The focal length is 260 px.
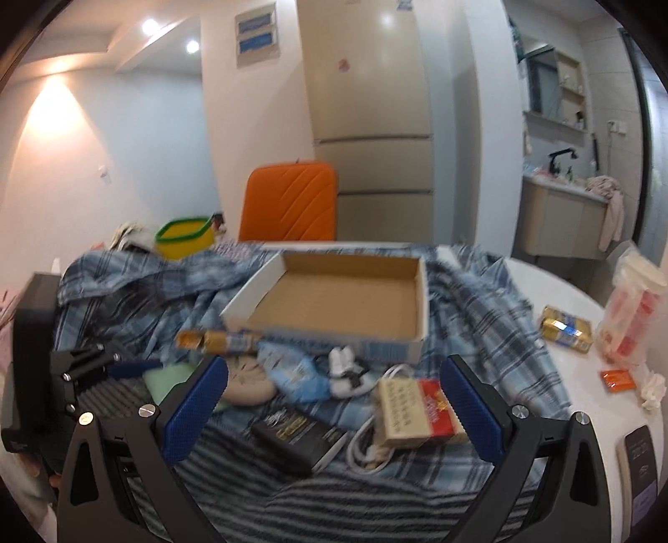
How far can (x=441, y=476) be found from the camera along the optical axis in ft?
0.47

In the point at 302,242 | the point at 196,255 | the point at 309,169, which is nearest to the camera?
the point at 196,255

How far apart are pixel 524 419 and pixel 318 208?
585 mm

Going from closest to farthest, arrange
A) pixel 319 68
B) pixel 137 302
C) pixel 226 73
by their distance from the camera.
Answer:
1. pixel 137 302
2. pixel 319 68
3. pixel 226 73

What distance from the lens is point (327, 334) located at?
0.26m

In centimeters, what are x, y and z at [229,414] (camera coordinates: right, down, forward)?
(-9.9, 12.6, 20.4)

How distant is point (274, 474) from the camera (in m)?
0.16

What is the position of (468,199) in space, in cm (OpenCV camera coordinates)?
(74.3, -45.5, 122.2)

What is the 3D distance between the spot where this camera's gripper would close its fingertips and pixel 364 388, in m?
0.12

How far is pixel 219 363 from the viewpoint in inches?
3.82

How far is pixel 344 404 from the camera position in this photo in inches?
8.76

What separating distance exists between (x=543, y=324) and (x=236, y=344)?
0.38 m

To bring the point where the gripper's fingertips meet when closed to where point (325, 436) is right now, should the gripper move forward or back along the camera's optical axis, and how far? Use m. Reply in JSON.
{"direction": "forward", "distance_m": 0.042}

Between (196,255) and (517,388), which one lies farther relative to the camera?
(196,255)

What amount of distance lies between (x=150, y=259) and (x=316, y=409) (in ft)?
1.21

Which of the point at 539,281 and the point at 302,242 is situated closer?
the point at 539,281

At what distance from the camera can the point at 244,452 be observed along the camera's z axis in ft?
0.56

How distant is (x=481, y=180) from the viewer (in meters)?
1.01

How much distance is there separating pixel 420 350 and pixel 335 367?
0.09 meters

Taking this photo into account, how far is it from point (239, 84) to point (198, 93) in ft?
6.40

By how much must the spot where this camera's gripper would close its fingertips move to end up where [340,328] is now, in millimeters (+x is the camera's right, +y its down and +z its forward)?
(8, 23, 191)

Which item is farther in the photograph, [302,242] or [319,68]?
[319,68]

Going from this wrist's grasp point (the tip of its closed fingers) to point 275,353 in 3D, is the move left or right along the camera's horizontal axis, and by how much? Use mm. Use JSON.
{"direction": "left", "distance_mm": 60}

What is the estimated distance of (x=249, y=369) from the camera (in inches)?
9.81

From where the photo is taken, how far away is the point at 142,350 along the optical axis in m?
0.28

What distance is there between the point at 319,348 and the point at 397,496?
180mm

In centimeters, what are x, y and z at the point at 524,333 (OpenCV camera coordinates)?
(22.4, 6.1, 23.5)
